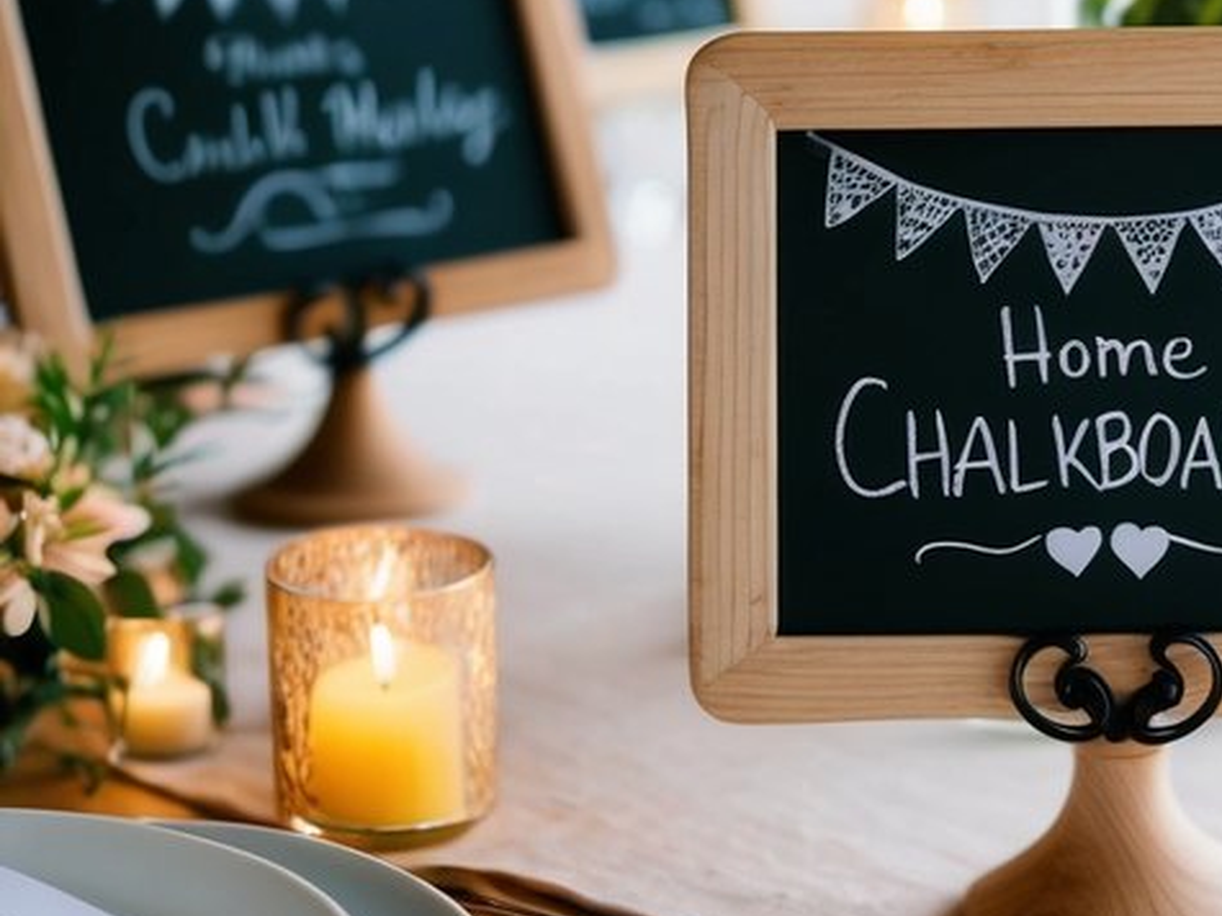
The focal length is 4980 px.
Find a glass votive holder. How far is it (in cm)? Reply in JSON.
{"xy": [382, 683], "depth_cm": 142.4}
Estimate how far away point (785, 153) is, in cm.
136.4
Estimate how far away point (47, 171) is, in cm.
163.0
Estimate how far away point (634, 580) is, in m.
1.626
